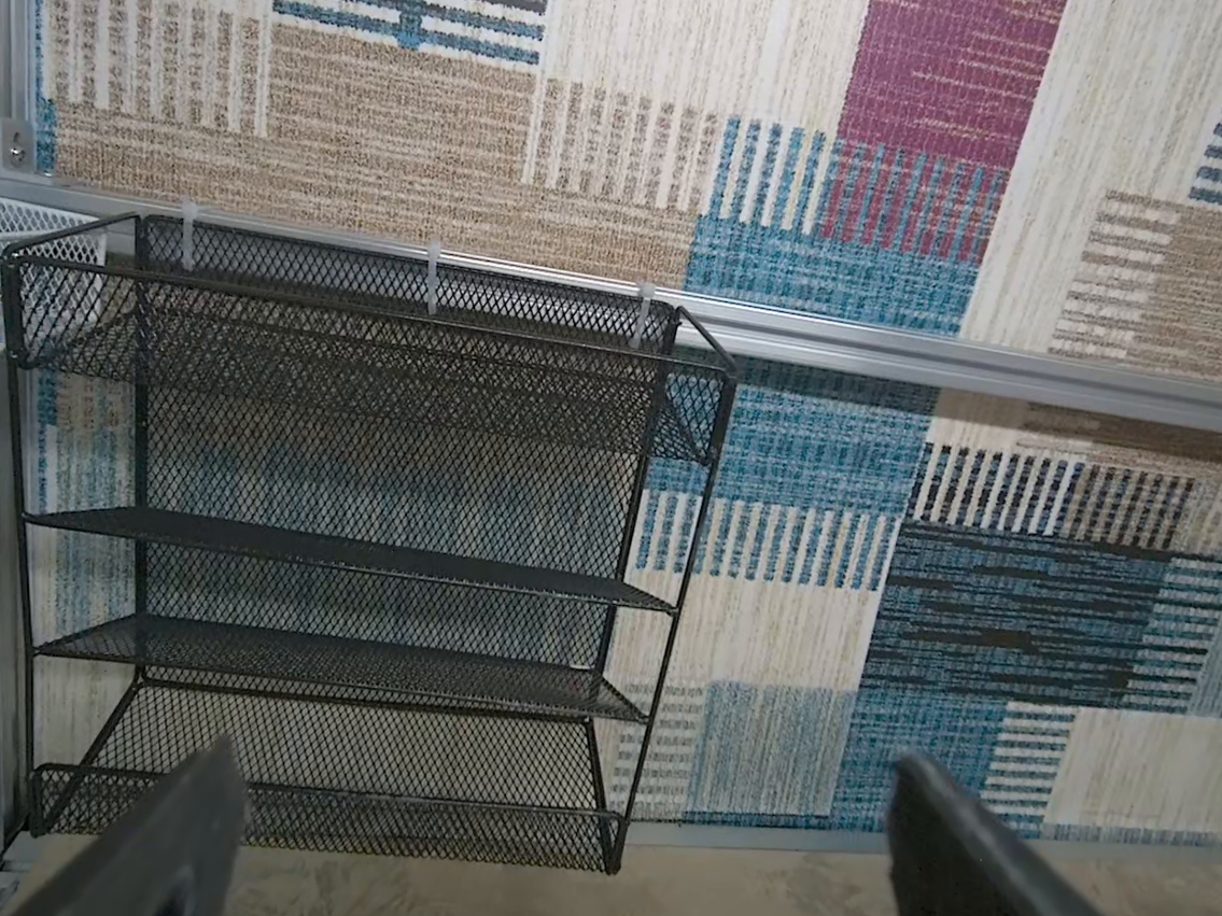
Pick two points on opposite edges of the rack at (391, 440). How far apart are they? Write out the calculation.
Actual span ≈ 35.4 cm
Opposite edges: (21, 517), (631, 561)
Apparent span = √((631 − 21)² + (561 − 517)²) = 612 px
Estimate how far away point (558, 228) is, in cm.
47.4
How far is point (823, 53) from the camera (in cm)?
46.1
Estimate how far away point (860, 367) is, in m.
0.488
